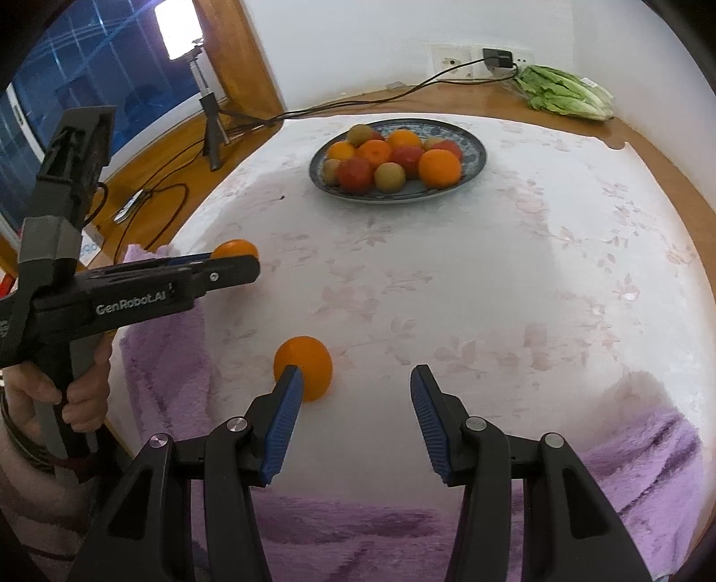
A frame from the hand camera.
What's the distance from my viewpoint to the blue patterned plate located at 477,157? Answer in cm.
=> Estimated at 21.9 centimetres.
Report the depth value at point 526,151. Answer in cm.
=> The camera is 23.6 centimetres from point 526,151.
Which would the camera see as farther away: point 255,225 or point 539,275?
=> Point 255,225 lies farther out.
Which of point 184,309 and point 227,393 is at the front, depth-wise?
=> The nearer one is point 184,309.
Depth reading at point 287,99? Answer in cm.
=> 44.5 centimetres or so.
What is the distance between the camera and point 413,139? Answer in cm.
=> Somewhere near 22.5 centimetres.
